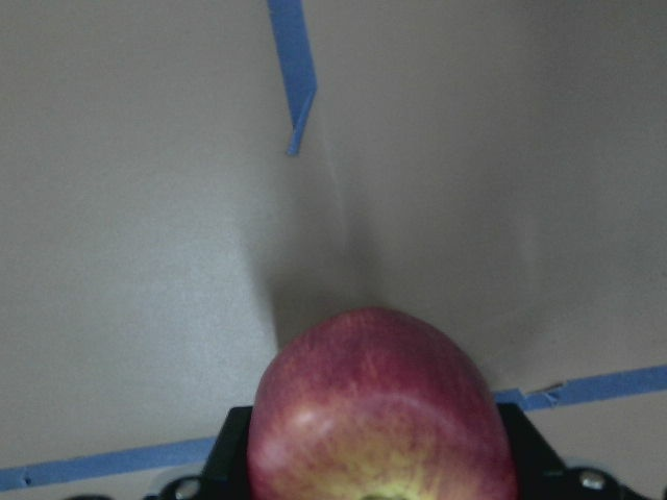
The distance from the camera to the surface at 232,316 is 0.168 m.
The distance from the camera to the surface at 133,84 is 0.151 m.
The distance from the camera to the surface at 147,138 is 0.154 m.
